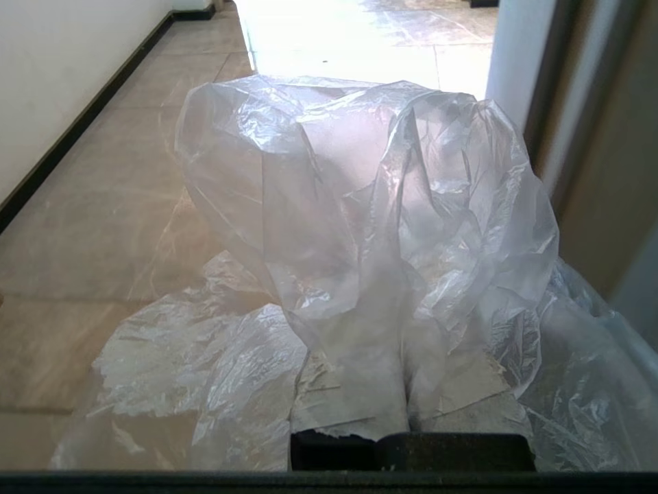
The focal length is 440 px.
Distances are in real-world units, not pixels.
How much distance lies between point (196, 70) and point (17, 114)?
2.228 ft

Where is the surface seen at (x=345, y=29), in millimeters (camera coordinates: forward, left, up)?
(1885, -70, 919)

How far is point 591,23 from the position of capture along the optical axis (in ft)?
0.90

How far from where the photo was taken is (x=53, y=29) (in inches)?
54.17

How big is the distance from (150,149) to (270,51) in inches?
27.80

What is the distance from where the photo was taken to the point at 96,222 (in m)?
1.18

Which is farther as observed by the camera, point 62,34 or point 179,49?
point 179,49

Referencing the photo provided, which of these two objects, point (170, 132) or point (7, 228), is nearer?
point (7, 228)

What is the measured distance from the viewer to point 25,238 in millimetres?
1168

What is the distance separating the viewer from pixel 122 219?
1182 millimetres

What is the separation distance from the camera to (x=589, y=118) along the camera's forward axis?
0.960 feet

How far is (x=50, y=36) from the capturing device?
1.37 metres

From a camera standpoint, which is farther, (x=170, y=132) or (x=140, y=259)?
(x=170, y=132)

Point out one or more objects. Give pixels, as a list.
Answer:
- trash bag (373, 226)

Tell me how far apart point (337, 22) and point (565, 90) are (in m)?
1.84

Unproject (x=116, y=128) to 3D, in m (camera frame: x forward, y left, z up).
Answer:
(1.499, 0.702, 0.390)

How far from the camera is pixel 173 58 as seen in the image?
1840mm

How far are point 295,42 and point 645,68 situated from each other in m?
1.77
